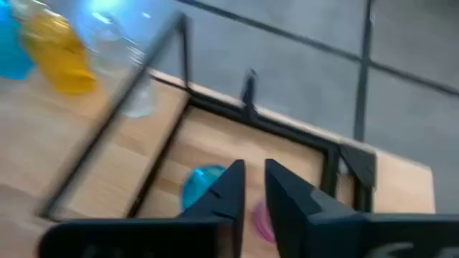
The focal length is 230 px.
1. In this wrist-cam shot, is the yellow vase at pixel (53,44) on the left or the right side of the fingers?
left
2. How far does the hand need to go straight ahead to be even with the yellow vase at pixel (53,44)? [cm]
17.2 cm
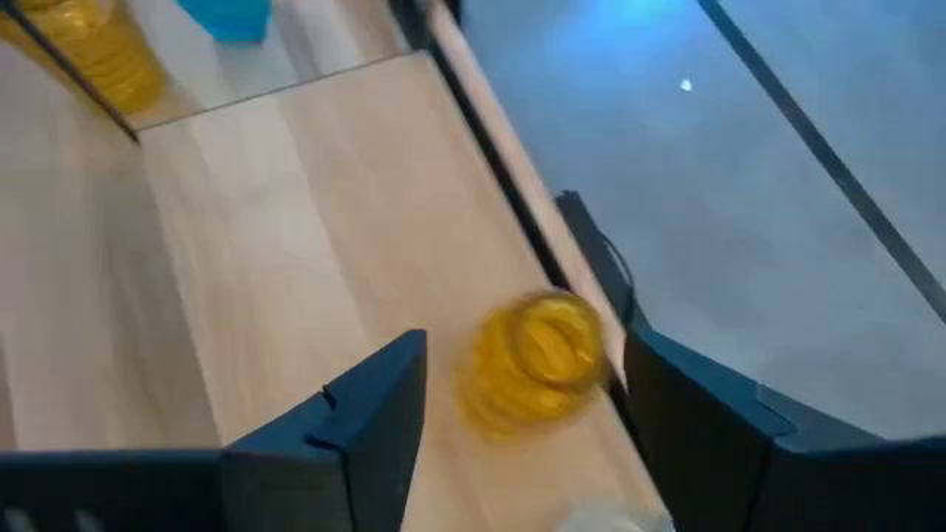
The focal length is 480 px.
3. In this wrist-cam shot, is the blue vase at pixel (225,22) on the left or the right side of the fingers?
left
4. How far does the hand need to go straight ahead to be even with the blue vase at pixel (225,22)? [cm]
31.1 cm
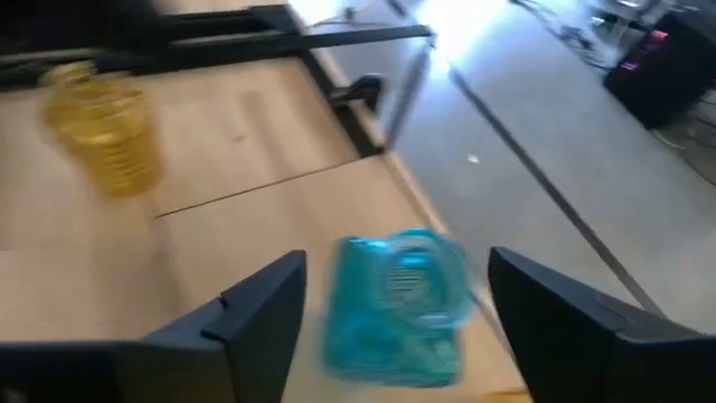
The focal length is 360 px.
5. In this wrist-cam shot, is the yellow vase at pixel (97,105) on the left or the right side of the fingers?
left
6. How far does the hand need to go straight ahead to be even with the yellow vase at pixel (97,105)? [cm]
16.6 cm
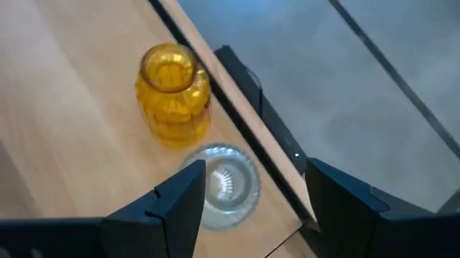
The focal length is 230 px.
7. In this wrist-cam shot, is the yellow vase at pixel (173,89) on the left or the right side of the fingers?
left
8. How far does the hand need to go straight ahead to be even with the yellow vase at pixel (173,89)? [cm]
4.9 cm
